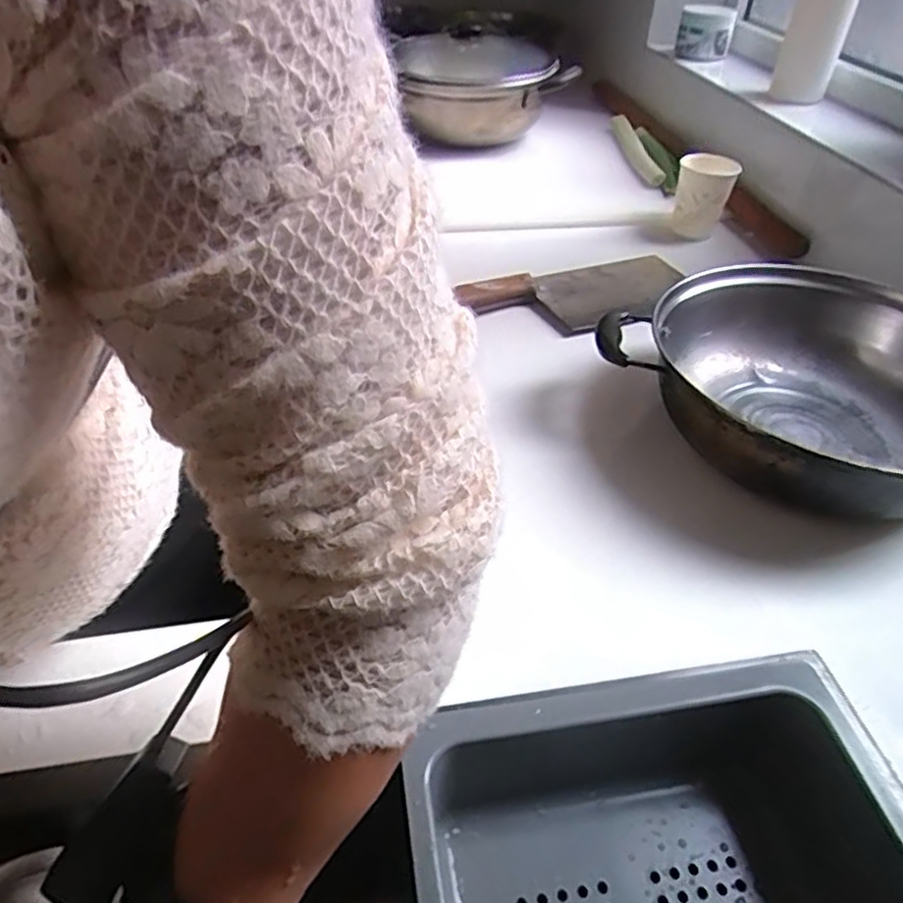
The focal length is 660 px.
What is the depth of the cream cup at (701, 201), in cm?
82.8
